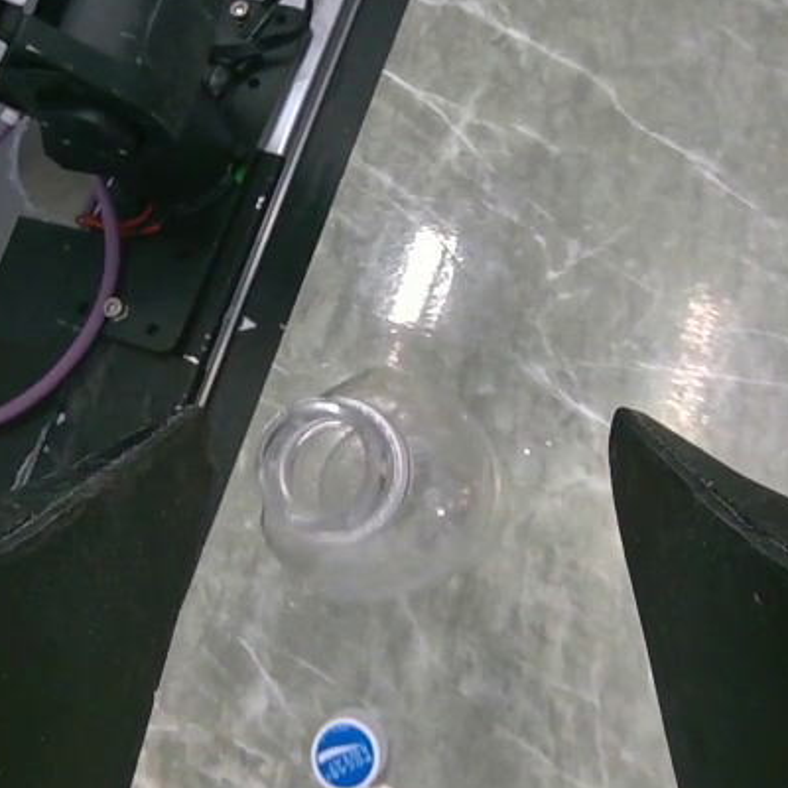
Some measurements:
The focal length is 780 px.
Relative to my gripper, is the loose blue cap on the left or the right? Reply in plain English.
Left, judging by the image.
